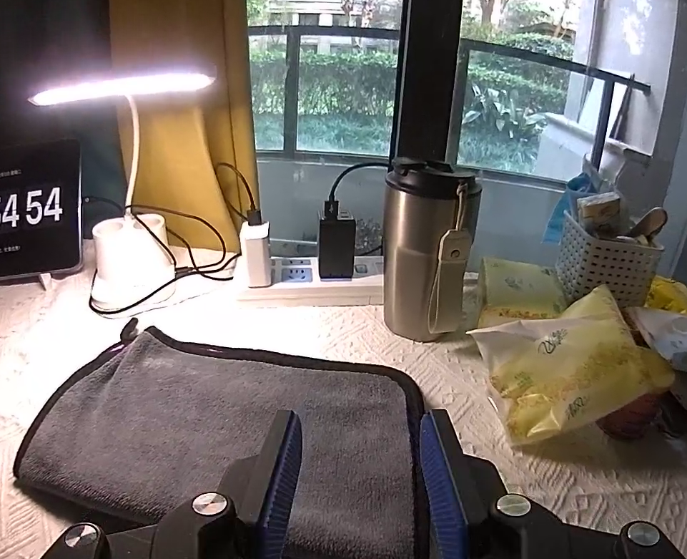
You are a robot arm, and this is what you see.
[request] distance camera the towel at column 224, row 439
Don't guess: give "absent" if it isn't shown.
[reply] 11.6 inches, roughly.
